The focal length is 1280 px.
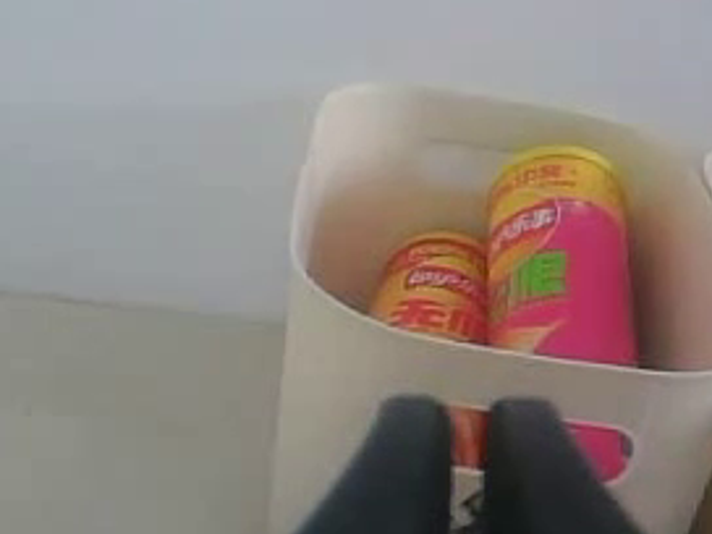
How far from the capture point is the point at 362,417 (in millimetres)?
435

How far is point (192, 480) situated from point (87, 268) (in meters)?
0.16

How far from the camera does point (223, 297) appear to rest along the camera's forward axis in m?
0.69

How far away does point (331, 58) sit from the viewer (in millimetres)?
627

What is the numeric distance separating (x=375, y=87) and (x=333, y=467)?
0.753 feet

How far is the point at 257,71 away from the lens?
63.1 centimetres

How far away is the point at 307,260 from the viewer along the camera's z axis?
1.689 ft

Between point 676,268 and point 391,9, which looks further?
point 391,9

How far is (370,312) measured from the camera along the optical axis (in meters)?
0.64

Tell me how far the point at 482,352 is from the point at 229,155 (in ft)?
0.90

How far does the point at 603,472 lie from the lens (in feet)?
1.44

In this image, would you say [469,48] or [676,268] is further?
[469,48]

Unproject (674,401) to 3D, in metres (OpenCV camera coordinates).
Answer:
(0.105, 0.045, 0.422)

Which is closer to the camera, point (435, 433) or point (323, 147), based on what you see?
point (435, 433)

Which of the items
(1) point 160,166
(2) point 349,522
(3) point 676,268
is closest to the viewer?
(2) point 349,522

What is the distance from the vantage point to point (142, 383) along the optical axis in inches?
24.95

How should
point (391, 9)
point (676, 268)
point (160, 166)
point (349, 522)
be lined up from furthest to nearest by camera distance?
point (160, 166), point (391, 9), point (676, 268), point (349, 522)

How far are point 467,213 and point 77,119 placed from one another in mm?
198

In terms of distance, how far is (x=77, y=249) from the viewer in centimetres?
68.0

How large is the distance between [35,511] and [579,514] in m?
0.48

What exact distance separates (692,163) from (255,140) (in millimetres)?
216

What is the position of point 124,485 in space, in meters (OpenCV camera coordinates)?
(-0.097, 0.092, 0.566)

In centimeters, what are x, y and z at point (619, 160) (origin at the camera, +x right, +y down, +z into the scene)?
(12.8, -5.1, 61.5)
